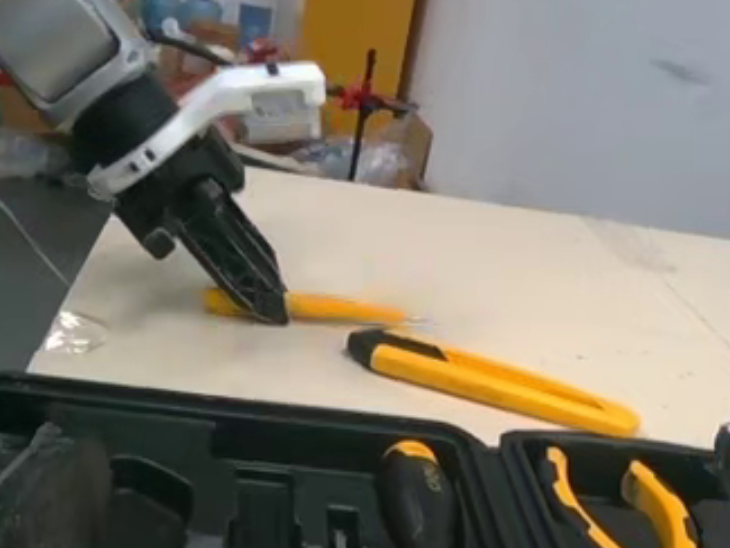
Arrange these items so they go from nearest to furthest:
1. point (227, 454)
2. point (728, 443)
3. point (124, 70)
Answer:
1. point (728, 443)
2. point (227, 454)
3. point (124, 70)

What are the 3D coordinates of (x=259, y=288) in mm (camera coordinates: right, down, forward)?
(-53, 8, 445)

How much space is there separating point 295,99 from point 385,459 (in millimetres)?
186

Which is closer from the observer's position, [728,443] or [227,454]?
[728,443]

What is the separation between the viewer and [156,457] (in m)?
0.29

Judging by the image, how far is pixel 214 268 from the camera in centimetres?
44.0

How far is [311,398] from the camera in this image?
1.292ft

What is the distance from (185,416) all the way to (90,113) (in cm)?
16.9

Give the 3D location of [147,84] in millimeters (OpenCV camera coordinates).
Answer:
(-101, -87, 418)

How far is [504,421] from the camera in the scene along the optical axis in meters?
0.41

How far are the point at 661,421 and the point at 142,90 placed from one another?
295 millimetres

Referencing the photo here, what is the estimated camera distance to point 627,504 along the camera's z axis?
0.33 m

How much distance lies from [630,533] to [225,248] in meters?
0.23

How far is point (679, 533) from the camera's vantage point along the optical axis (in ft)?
0.95

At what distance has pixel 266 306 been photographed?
17.68 inches

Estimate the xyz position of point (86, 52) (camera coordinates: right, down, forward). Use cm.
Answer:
(-12.3, -9.6, 39.8)

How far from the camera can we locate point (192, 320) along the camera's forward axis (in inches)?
17.61

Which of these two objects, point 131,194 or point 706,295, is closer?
point 131,194

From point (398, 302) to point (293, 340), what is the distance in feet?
0.30

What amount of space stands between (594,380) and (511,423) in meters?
0.08

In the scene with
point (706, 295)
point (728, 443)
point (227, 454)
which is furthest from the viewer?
point (706, 295)

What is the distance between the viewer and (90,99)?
16.11 inches
